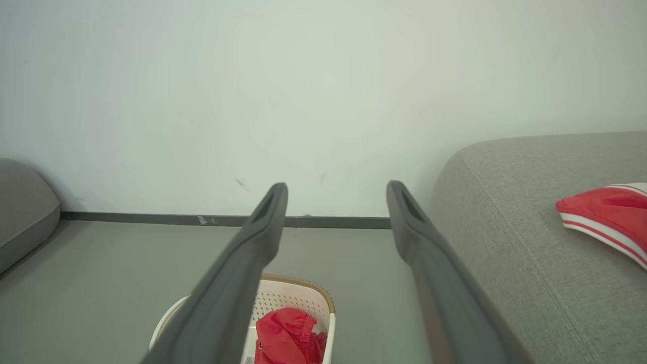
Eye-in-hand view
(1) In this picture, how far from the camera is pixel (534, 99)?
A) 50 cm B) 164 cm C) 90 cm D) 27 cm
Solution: A
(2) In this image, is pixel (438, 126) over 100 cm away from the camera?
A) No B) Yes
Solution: A
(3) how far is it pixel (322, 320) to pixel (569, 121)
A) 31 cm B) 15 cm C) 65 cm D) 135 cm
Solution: C
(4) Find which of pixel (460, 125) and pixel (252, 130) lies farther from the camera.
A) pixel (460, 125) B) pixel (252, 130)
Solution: B
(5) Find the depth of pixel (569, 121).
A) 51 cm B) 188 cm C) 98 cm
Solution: A
